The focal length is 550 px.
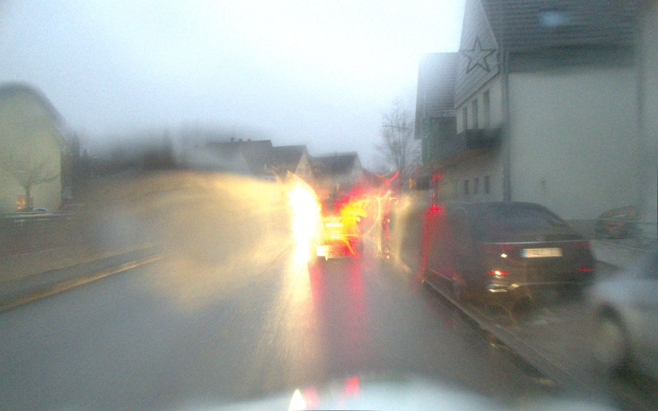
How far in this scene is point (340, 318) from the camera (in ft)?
24.2

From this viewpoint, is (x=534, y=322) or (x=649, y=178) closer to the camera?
(x=534, y=322)

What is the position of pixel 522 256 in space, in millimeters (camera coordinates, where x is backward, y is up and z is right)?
(-7548, -707, 2567)

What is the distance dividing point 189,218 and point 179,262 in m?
8.00

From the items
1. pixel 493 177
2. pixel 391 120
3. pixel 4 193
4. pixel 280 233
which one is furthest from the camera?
pixel 4 193

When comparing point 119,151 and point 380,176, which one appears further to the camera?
point 119,151

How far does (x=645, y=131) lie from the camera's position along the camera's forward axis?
1328 centimetres

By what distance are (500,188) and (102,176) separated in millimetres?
26771

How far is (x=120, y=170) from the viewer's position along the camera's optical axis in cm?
4038

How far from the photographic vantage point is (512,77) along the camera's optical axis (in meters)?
18.9

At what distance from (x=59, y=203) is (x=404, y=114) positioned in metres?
33.5

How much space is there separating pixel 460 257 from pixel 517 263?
3.88 feet

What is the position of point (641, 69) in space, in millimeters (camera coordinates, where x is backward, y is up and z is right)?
(-13120, 3014, 7277)

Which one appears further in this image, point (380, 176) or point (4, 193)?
point (4, 193)

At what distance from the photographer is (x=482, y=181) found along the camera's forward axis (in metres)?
21.8

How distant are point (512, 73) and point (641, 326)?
1606 cm

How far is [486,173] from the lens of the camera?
69.8ft

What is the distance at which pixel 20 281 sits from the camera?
9.20 meters

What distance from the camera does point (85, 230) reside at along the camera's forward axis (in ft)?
41.0

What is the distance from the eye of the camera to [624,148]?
18368mm

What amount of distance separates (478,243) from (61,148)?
4594cm

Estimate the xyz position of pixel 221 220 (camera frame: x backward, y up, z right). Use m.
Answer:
(-27.34, -0.88, -5.56)

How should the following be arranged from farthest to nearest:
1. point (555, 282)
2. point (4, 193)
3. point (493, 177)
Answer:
1. point (4, 193)
2. point (493, 177)
3. point (555, 282)
